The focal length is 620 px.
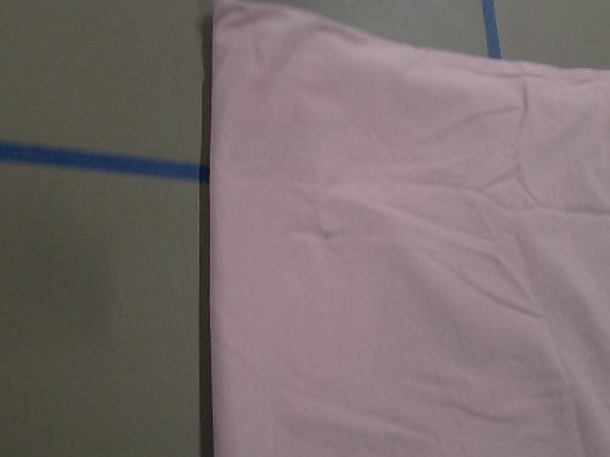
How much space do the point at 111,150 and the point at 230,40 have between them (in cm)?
9.4

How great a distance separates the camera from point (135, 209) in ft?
0.99

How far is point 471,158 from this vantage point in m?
0.38

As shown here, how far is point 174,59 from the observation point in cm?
33.0

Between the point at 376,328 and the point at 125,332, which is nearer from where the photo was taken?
the point at 125,332

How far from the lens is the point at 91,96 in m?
0.31

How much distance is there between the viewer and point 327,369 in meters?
0.32

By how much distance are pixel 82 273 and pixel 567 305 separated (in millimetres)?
279

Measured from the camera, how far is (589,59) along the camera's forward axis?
1.453 ft

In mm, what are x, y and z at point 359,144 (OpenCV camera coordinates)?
(31, -48, 356)

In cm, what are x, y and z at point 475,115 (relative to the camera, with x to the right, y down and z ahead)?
(10.8, -7.2, 39.2)

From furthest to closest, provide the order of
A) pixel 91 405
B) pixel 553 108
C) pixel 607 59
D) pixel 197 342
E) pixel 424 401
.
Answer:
pixel 607 59, pixel 553 108, pixel 424 401, pixel 197 342, pixel 91 405

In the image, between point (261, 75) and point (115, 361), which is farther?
point (261, 75)

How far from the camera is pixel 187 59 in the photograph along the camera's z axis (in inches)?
13.08

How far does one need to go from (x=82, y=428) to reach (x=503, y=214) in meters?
0.26

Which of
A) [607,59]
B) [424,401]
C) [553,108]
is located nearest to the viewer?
[424,401]

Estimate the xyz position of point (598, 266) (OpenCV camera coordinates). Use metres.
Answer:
(0.186, 0.024, 0.396)

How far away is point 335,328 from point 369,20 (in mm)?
192

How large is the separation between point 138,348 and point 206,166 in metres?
0.10

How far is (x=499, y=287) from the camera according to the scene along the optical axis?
1.200ft

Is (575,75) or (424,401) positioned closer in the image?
(424,401)

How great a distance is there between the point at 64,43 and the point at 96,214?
0.299 ft

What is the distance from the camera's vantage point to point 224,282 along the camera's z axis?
0.31 m
